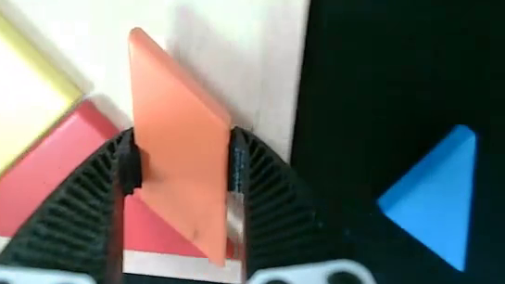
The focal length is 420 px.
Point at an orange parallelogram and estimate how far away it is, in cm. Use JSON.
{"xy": [182, 142], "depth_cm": 12.3}
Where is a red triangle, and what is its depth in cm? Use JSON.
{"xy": [41, 187], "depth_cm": 14.6}
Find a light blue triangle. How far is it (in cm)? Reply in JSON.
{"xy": [436, 191], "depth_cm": 12.9}
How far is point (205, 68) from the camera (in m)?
0.13
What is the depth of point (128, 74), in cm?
13.5
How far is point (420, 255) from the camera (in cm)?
14.6
